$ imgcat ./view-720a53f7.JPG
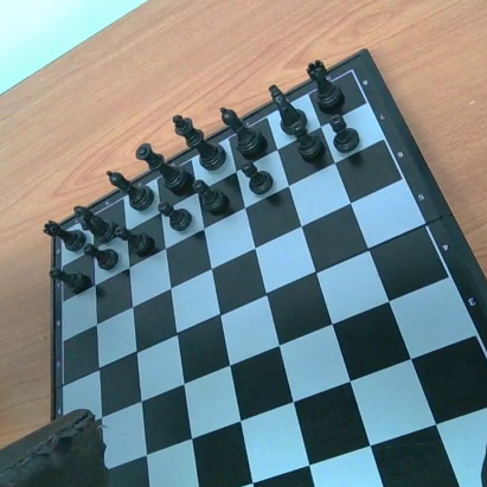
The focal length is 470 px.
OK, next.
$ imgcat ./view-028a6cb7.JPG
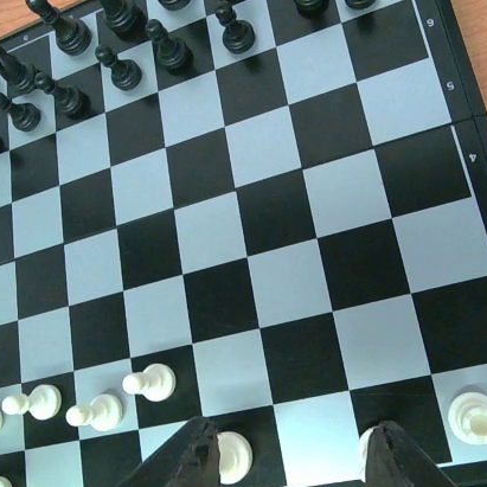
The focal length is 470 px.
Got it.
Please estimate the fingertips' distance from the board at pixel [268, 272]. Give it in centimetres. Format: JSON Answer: {"estimate_cm": 10.9}
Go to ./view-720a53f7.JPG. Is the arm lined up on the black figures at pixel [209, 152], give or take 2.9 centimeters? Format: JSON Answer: {"estimate": false}
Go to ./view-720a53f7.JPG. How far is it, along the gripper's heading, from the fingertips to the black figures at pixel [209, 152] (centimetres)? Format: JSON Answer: {"estimate_cm": 24.5}
